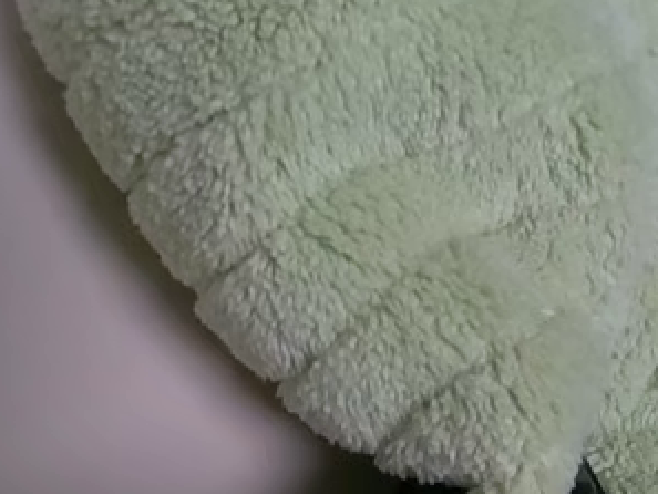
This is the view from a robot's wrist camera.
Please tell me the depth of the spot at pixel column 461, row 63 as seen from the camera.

0.107 m

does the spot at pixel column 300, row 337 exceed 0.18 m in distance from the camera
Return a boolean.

false

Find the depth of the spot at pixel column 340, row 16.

0.103 m

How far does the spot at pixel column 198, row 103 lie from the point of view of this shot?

0.099 m

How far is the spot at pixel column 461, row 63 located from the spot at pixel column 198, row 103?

0.032 m

